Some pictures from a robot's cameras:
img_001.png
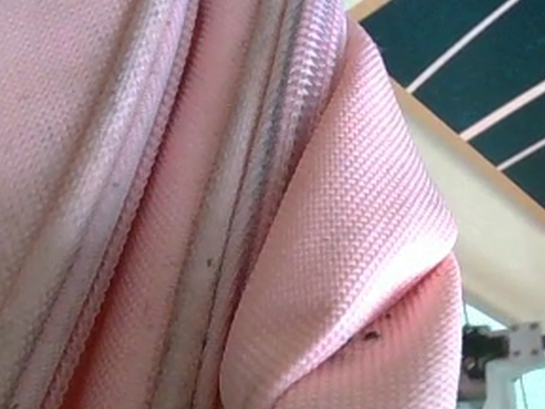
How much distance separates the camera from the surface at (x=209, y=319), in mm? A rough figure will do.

92

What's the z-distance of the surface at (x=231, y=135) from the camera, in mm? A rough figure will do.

101

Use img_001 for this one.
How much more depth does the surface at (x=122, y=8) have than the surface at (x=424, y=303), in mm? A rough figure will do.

27

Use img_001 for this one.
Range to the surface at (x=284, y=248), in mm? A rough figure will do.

88

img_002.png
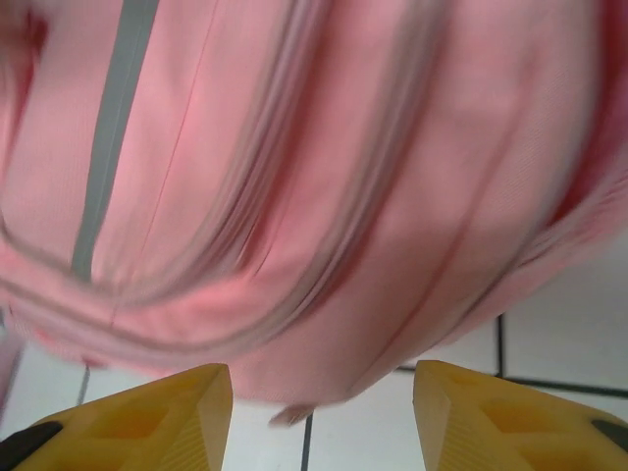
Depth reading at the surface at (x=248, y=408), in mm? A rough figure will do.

237

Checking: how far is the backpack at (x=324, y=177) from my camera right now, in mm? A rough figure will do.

122

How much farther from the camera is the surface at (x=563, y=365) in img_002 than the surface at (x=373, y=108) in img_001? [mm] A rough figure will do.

75

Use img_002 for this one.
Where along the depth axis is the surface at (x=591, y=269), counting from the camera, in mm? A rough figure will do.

182

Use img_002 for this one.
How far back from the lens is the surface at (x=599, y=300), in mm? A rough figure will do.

177

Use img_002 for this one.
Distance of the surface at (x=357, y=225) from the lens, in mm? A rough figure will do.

122

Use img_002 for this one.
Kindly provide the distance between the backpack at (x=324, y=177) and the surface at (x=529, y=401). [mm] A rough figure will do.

80

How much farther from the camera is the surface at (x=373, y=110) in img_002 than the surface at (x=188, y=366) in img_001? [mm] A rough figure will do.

26

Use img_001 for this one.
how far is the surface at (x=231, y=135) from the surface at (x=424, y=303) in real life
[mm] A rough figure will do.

34

